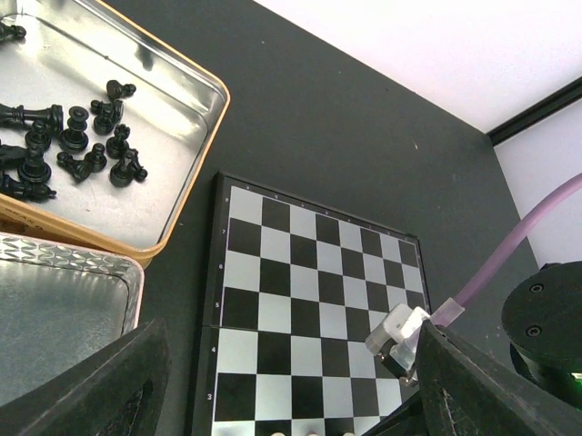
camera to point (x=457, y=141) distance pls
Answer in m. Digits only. 0.709
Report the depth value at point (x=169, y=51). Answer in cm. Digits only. 30.4
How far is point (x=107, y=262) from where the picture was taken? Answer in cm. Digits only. 23.2
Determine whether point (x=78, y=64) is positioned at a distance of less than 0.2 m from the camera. no
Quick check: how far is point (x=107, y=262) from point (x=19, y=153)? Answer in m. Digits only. 0.103
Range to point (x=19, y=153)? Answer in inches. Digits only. 9.6
